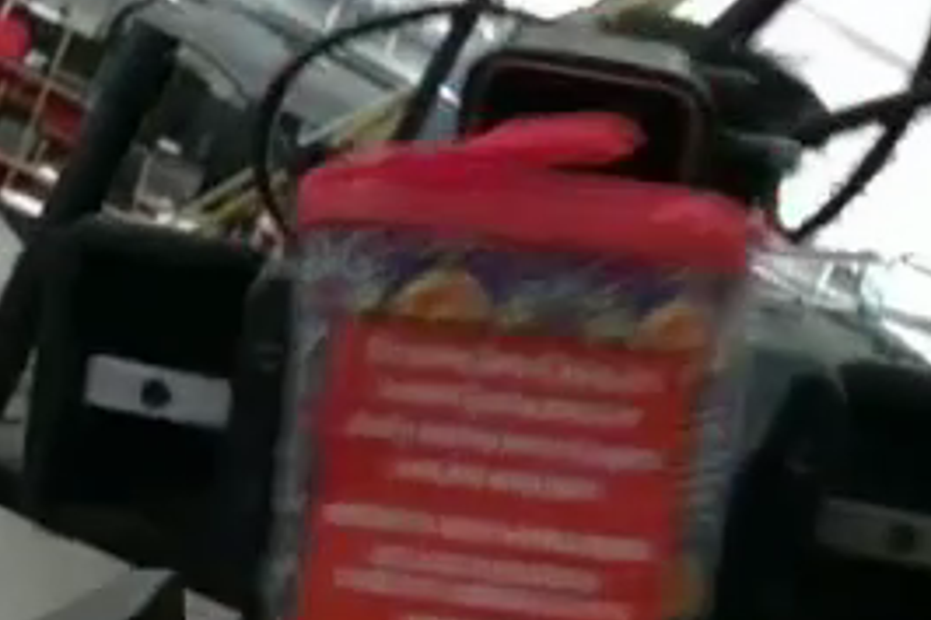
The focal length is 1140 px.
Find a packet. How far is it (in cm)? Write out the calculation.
Location: (516, 285)
Edge pixels: (275, 543), (706, 596)
Size in pixels = sqrt((706 - 275)^2 + (596 - 543)^2) = 434 px
Actual size ≈ 4.0 cm
Distance from the camera = focal length * actual size / size in pixels = 1140 * 4.0 / 434 = 10.5 cm
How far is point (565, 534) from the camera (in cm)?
10.3
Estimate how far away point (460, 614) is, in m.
0.103
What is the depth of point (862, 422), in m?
0.203
